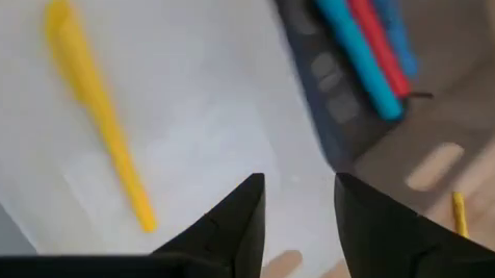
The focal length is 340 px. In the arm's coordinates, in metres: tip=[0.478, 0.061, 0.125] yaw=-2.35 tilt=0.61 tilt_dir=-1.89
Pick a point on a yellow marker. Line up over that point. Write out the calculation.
Yellow marker: at (64, 33)
Going straight down, the gripper lands at: (183, 147)
Gap right in the image ≈ -0.063 m
Gap up in the image ≈ 0.065 m
Image right, in the arm's axes = (cos(yaw), sin(yaw)) = (cos(-2.35), sin(-2.35)) = (-0.703, -0.711)
Image up, in the arm's axes = (-sin(yaw), cos(yaw)) = (0.711, -0.703)
Move = gap right × image right + gap up × image up = -0.063 × (-0.703, -0.711) + 0.065 × (0.711, -0.703) = (0.091, -0.001) m
Goal = tip + move = (0.478, 0.061) + (0.091, -0.001) = (0.569, 0.060) m
Distance to move = √(0.091² + (-0.001)²) = 0.091 m
Lined up already (within 0.02 m)? 0.091 ≥ 0.02, so no
